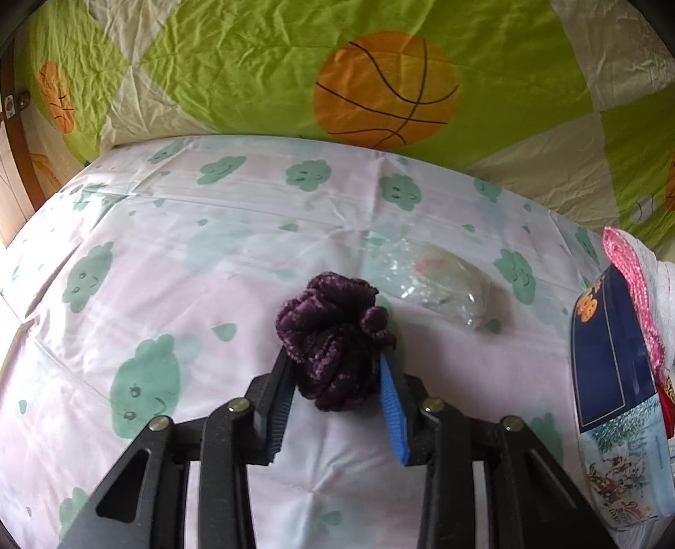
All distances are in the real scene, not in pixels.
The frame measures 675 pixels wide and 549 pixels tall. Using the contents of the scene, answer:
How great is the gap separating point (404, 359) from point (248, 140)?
30.2 centimetres

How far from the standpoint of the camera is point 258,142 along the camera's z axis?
0.294 metres

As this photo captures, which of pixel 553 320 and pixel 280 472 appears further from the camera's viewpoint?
pixel 553 320

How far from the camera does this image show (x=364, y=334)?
4.50 inches

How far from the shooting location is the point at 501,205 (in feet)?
0.887

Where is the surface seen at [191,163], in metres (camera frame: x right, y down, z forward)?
(-0.167, -0.129, 0.263)

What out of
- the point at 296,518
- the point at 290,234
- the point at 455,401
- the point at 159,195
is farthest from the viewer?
the point at 159,195

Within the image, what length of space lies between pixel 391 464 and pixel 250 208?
0.201 meters

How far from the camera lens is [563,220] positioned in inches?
11.13

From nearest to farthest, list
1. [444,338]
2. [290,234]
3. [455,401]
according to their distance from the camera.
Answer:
[455,401]
[444,338]
[290,234]

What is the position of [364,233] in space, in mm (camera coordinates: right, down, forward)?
(20, -31, 201)

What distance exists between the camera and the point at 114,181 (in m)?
0.237

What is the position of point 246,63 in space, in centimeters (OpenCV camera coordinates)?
(-9.4, -22.4, 21.2)

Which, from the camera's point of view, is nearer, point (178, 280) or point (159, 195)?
point (178, 280)

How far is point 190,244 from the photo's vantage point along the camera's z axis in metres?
0.176

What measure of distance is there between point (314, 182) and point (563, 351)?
25.9 cm

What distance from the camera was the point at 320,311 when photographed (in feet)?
0.363

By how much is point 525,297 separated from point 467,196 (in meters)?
0.139

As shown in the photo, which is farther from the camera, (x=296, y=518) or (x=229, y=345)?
(x=229, y=345)

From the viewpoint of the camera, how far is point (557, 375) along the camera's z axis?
132mm

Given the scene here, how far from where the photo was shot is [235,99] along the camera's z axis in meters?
0.250

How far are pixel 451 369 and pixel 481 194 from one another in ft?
0.753

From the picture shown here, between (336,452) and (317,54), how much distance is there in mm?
311
